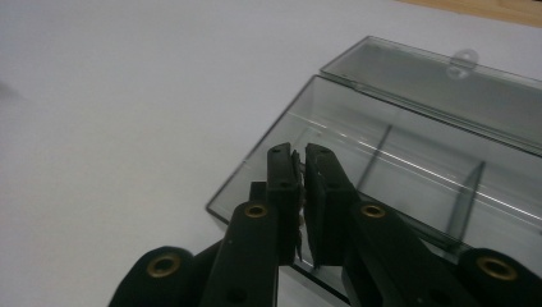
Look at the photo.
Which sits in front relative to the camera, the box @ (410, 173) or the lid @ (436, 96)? the box
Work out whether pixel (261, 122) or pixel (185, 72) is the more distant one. pixel (185, 72)
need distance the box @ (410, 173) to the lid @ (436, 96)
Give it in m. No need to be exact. about 0.09 metres
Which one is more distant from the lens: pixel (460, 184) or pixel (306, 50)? pixel (306, 50)
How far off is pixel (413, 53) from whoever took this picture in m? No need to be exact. about 0.27 metres
